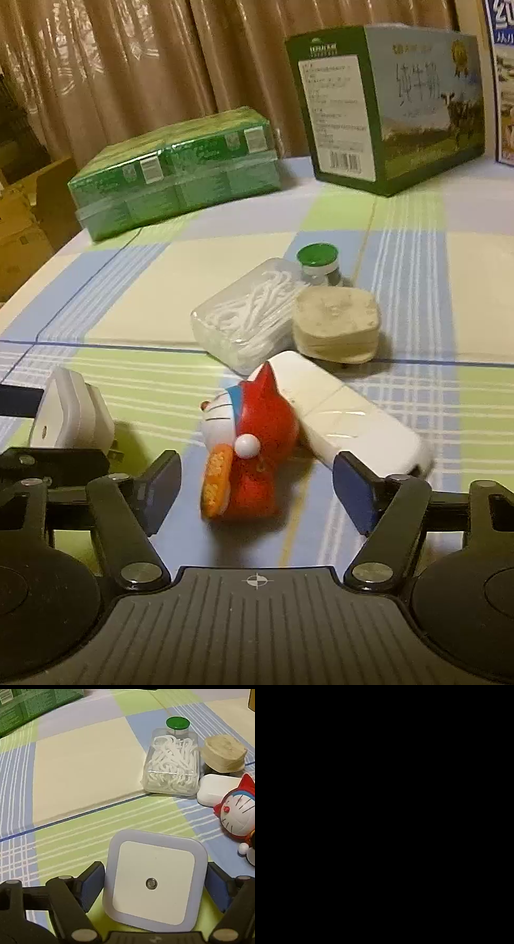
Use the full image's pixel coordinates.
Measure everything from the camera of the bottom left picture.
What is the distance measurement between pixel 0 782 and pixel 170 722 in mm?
238

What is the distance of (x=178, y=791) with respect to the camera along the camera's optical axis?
0.789 ft

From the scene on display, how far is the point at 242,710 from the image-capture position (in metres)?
0.364

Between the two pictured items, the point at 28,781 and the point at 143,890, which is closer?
the point at 143,890

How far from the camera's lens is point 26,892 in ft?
0.304

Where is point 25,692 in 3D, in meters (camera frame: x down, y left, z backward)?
(-0.206, 0.180, -0.345)

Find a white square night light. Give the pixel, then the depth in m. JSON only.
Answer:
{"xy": [155, 877], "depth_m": 0.134}

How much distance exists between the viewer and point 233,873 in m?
0.185

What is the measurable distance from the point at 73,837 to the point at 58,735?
7.74 inches

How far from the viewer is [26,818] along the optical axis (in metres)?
0.249

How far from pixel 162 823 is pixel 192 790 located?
4.7 centimetres

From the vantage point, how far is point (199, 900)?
0.128 meters

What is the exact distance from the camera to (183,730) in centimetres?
27.7

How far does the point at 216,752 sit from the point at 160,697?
236 mm

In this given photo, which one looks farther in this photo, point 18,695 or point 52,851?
point 18,695

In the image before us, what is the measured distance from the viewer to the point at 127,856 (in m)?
0.139

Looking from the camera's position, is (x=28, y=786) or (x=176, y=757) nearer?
(x=176, y=757)

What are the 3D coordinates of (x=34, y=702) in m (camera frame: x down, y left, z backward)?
(-0.196, 0.169, -0.370)

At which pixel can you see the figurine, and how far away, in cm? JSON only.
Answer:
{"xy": [242, 812], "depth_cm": 17.9}
